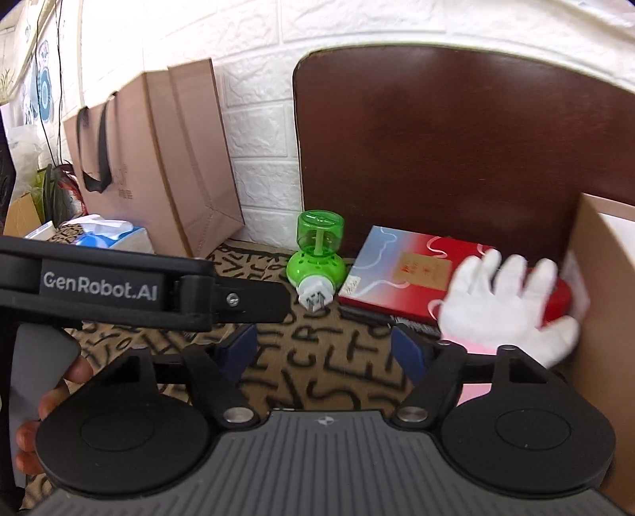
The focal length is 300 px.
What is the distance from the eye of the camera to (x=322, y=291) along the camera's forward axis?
0.873 ft

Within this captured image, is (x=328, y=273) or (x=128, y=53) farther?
(x=128, y=53)

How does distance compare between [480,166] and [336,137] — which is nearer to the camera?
[480,166]

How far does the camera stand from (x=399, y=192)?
1.002ft

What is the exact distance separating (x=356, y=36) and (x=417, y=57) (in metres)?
0.074

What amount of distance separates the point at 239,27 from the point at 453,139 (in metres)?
0.300

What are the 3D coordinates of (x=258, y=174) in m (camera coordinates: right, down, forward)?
(-0.092, -0.116, 0.387)

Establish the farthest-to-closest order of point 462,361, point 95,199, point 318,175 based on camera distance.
point 95,199 → point 318,175 → point 462,361

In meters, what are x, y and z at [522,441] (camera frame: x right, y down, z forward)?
(0.039, 0.037, 0.041)

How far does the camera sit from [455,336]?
7.66 inches

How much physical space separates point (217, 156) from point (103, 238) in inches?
7.49

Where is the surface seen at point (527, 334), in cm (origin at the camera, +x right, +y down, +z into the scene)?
(14.3, 5.3, 17.0)

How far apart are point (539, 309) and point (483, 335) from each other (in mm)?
52

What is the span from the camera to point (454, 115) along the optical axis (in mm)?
240

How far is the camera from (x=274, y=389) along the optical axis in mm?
202

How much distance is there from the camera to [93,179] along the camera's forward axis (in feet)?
1.109

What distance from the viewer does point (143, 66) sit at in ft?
1.207

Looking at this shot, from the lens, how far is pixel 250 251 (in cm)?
38.6

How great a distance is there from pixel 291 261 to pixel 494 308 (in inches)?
7.70

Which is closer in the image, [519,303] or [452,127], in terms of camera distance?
[519,303]

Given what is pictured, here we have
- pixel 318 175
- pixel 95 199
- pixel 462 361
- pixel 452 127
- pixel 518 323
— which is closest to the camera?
pixel 462 361

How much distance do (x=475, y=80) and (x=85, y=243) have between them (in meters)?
0.502

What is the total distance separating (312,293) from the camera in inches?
10.48
